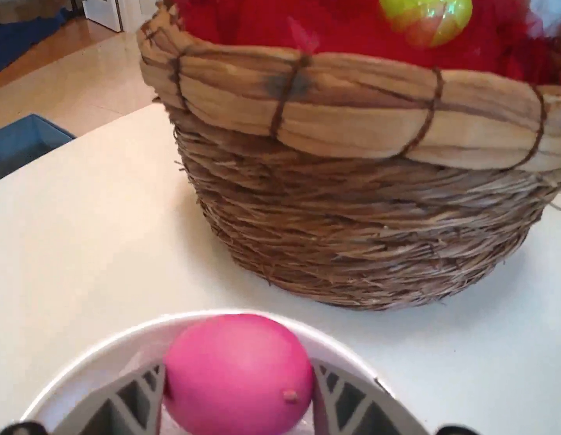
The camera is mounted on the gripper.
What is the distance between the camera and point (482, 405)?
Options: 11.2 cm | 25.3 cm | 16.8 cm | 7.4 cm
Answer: 16.8 cm
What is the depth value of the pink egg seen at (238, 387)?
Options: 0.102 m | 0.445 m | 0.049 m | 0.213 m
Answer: 0.102 m
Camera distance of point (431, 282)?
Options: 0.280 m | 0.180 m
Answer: 0.180 m
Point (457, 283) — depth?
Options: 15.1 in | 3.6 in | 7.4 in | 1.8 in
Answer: 7.4 in
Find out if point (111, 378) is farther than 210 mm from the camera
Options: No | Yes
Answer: No
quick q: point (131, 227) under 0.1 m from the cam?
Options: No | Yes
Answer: No
